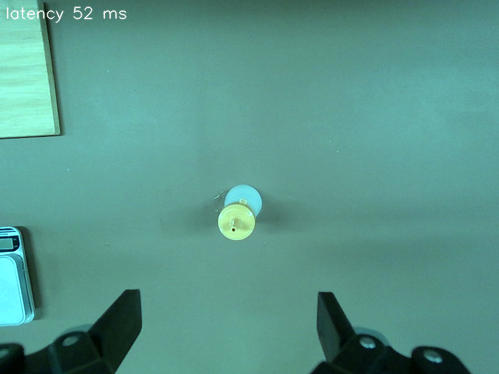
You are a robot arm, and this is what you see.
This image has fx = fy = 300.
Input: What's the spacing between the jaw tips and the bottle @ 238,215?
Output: Around 26.6 cm, I'd say.
